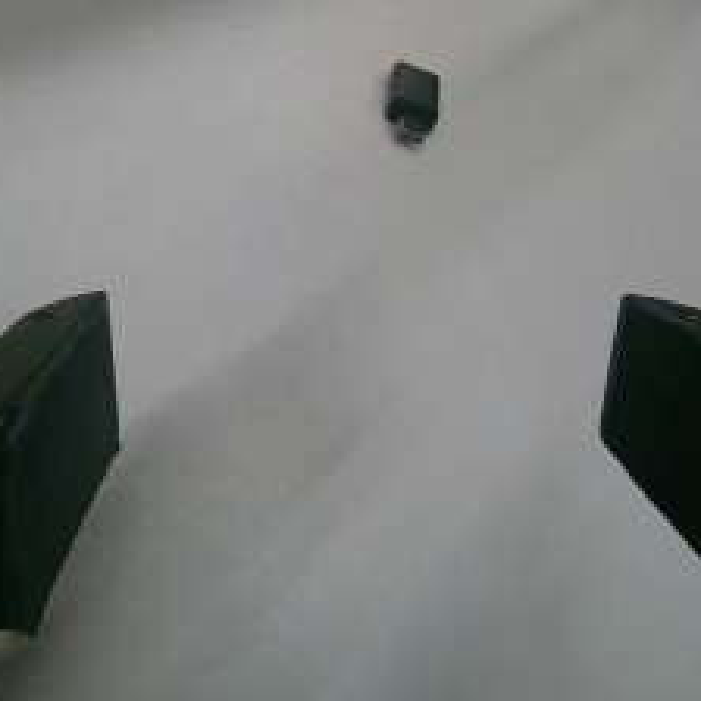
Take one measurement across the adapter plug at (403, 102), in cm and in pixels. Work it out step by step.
Real size ≈ 1.4 cm
Opposite edges: (386, 101), (436, 106)
Apparent size = √((436 − 386)² + (106 − 101)²) = 50 px
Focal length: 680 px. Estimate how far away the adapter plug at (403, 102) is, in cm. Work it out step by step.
Depth = focal length × real size / apparent size = 680 × 1.4 / 50 = 19.0 cm
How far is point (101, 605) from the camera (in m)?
0.111
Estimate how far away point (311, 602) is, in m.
0.122
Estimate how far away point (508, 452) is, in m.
0.152
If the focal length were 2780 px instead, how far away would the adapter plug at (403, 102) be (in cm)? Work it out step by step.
Depth = focal length × real size / apparent size = 2780 × 1.4 / 50 = 77.8 cm
